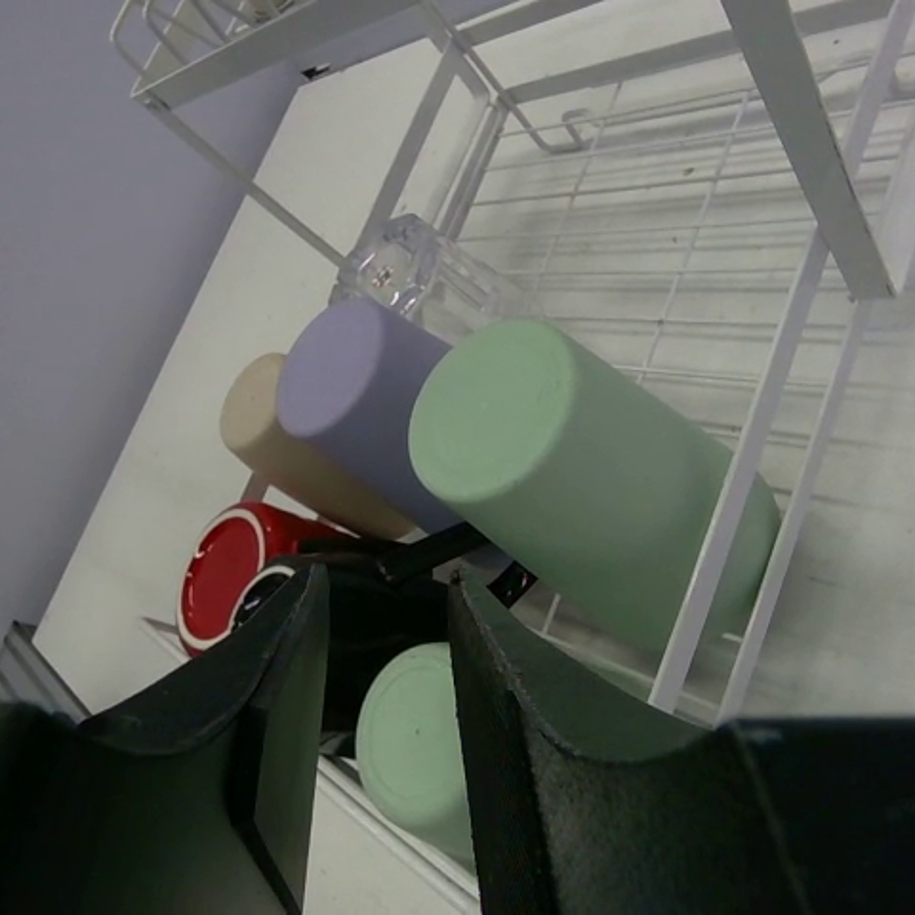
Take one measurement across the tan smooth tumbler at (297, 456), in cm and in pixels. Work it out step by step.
Actual size ~ 9.5 cm
Opposite edges: (237, 378), (352, 528)
Apparent size = sqrt((352 - 237)**2 + (528 - 378)**2) = 189 px
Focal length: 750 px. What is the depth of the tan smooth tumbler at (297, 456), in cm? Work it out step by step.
Distance from the camera = focal length * actual size / apparent size = 750 * 9.5 / 189 = 37.7 cm
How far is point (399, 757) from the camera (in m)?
0.217
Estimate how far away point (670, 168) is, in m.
0.441
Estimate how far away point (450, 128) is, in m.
0.621
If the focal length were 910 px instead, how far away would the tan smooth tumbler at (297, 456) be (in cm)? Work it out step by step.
Distance from the camera = focal length * actual size / apparent size = 910 * 9.5 / 189 = 45.7 cm
